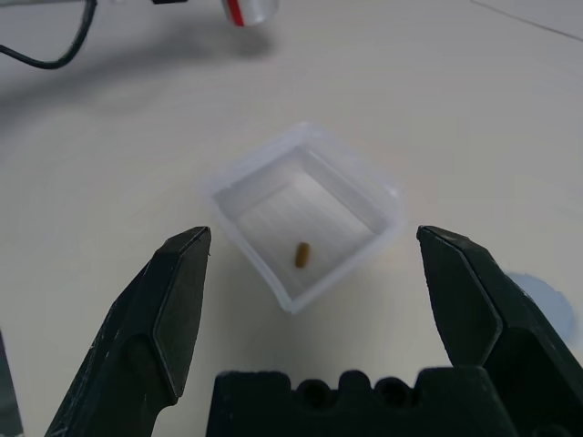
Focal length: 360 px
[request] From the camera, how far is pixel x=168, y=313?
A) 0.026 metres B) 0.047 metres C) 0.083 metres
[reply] C
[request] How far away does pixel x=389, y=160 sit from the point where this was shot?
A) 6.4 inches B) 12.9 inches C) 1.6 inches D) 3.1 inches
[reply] B
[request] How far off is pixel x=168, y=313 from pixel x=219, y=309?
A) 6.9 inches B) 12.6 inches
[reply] A
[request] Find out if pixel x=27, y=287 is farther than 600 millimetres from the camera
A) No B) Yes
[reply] A
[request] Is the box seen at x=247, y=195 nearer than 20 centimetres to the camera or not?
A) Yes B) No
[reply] B
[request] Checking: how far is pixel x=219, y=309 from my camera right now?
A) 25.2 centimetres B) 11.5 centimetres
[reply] A
